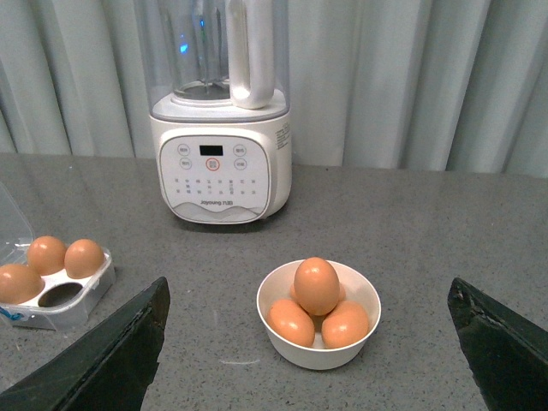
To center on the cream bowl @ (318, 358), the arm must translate right.
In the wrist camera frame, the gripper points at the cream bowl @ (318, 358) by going down.
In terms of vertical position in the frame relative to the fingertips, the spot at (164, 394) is further down.
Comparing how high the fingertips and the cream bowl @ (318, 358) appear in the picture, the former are higher.
